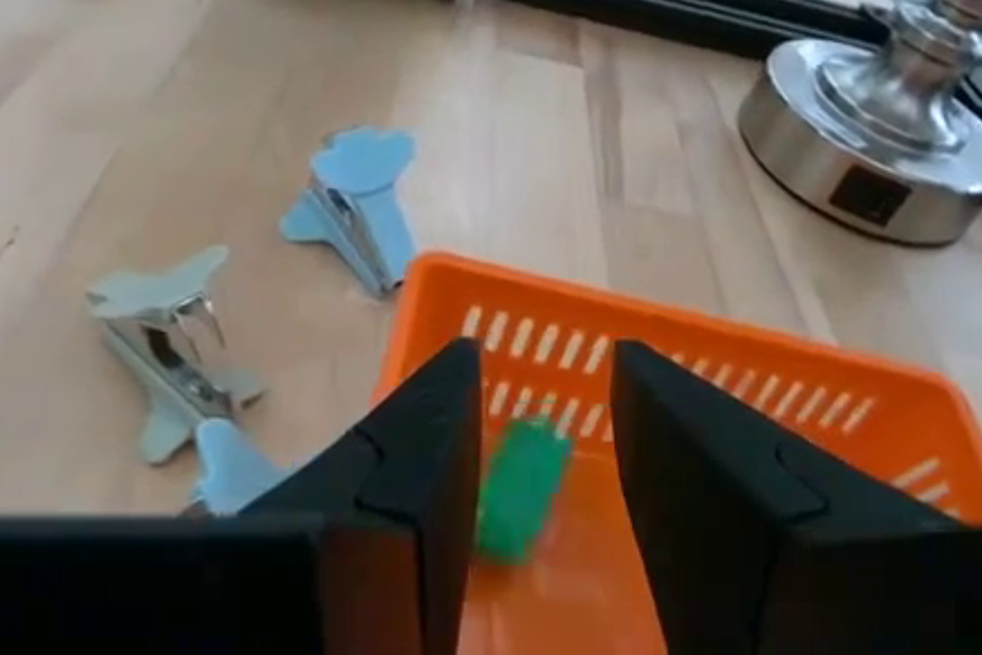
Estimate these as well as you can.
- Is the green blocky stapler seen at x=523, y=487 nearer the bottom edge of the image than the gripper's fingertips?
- yes
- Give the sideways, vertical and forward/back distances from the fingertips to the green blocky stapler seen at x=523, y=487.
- 0.1 inches left, 2.7 inches down and 2.3 inches forward
